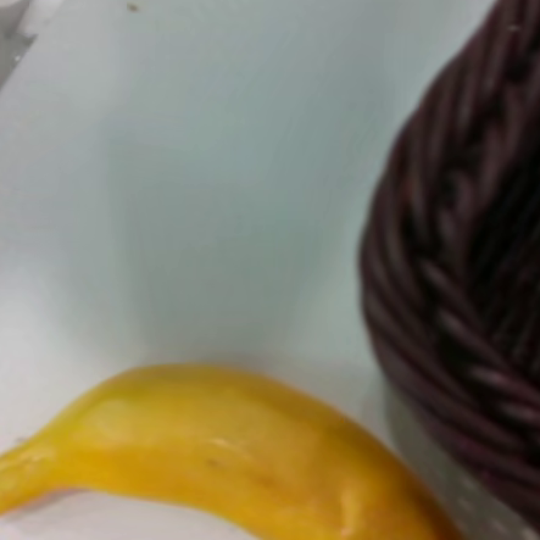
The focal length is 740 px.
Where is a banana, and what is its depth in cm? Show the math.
Position in the image: (227, 455)
Endpoints: (211, 512), (220, 368)
Apparent size = √((220 - 211)² + (512 - 368)²) = 144 px
Physical size ≈ 3.7 cm
Distance = focal length × physical size / apparent size = 740 × 3.7 / 144 = 19.0 cm
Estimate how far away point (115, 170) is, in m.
0.239
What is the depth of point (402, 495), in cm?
19.0
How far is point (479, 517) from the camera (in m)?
0.228
